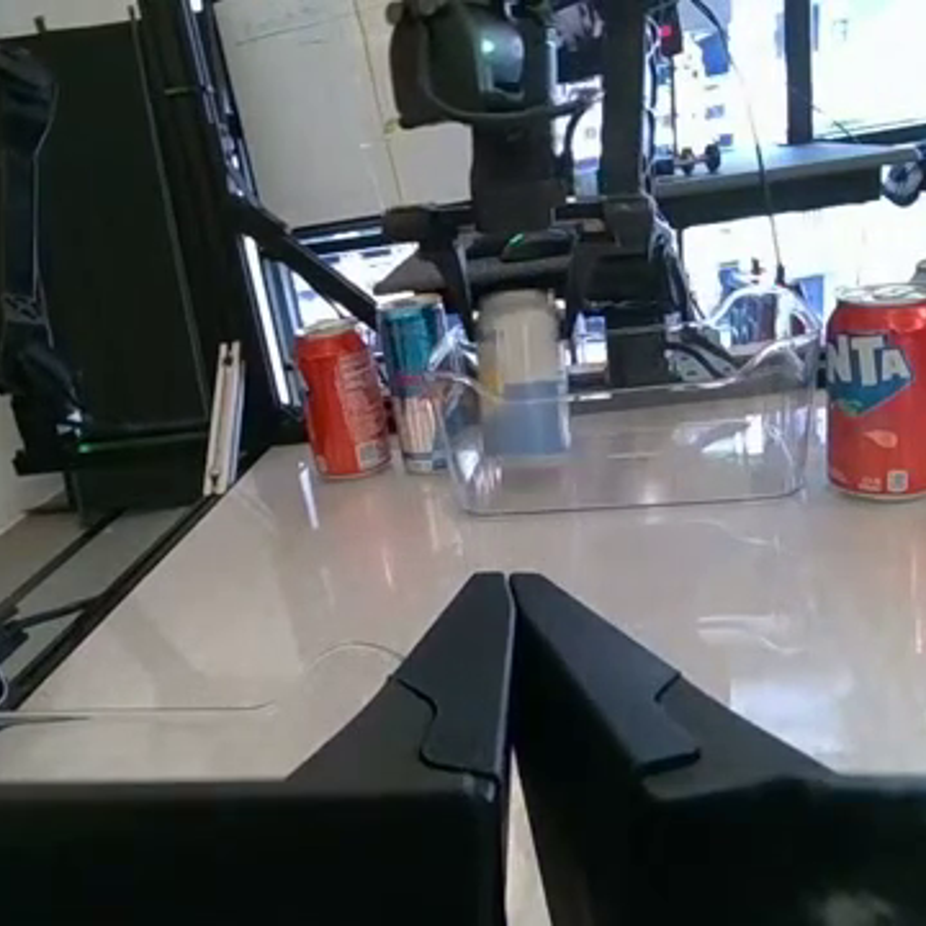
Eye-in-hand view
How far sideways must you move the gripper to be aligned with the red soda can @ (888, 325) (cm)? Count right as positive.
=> 24.2
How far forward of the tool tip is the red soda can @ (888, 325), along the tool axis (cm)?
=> 36.9
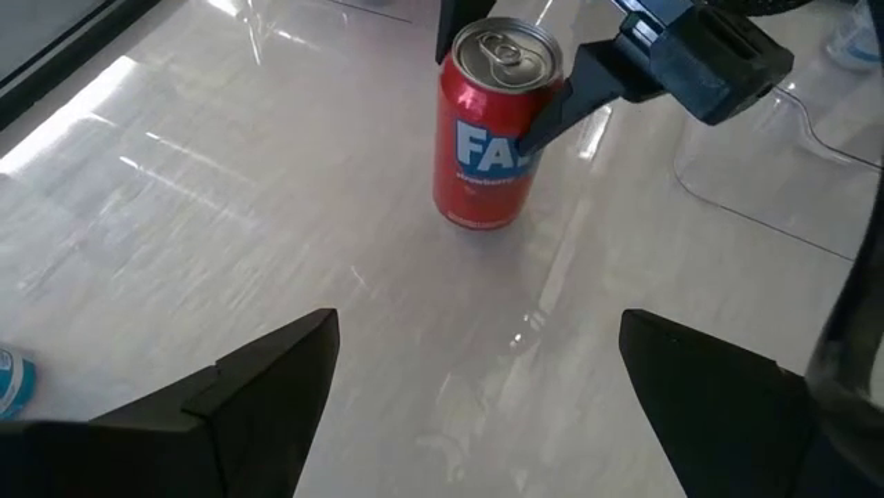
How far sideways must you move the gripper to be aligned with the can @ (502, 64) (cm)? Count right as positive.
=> 1.6
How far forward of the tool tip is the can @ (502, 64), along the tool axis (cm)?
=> 13.4
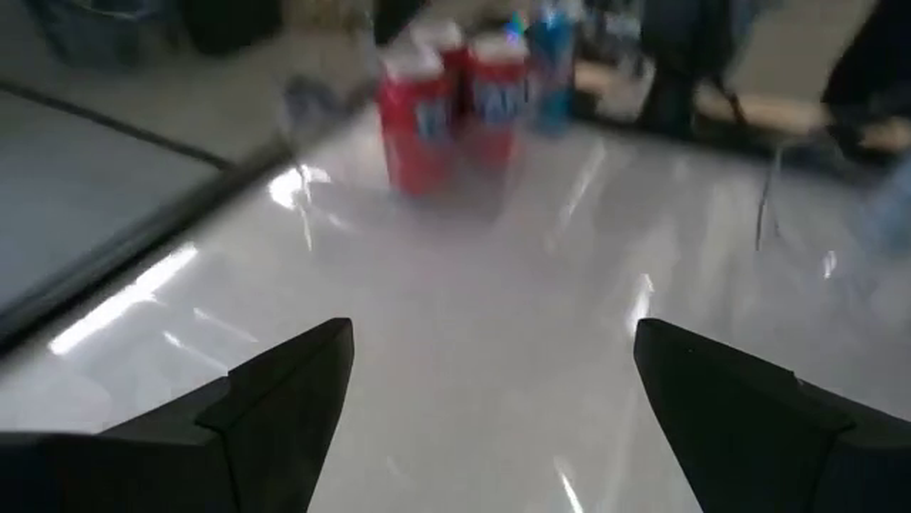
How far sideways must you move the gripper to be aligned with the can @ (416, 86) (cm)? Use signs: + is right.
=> -4.8
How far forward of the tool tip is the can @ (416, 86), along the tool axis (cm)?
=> 32.6
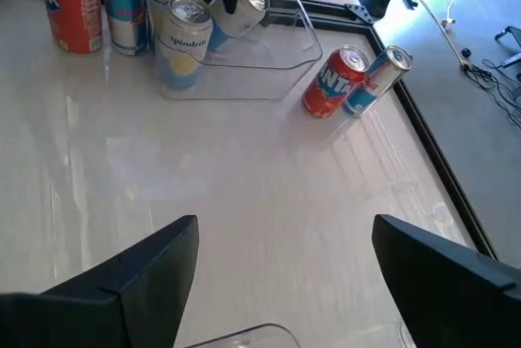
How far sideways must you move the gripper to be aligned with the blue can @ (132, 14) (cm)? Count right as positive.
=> -18.7
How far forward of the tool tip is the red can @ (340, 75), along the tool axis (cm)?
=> 42.7
